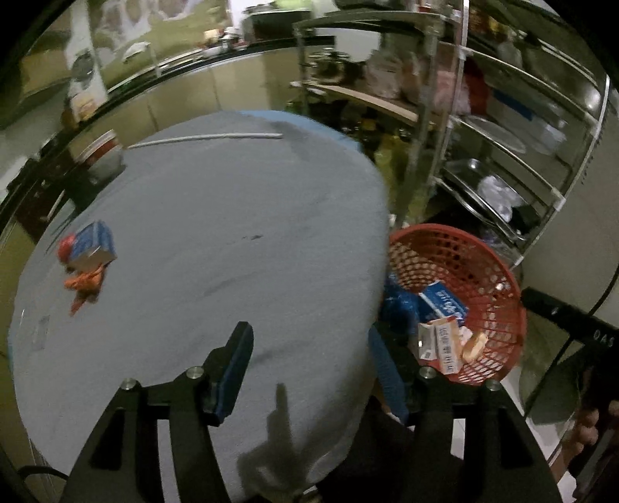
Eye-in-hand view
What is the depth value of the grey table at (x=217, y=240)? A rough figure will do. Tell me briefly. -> Estimated at 25 cm.
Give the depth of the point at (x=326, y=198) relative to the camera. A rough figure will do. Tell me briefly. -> 28 cm or so.
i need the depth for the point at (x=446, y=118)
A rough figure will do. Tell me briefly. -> Approximately 41 cm.
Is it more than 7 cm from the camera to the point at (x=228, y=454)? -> yes
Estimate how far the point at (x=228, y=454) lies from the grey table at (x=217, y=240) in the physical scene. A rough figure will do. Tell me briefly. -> I get 22 cm.
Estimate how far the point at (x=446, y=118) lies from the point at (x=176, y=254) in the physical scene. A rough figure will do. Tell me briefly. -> I get 60 cm.
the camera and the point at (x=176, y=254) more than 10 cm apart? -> yes
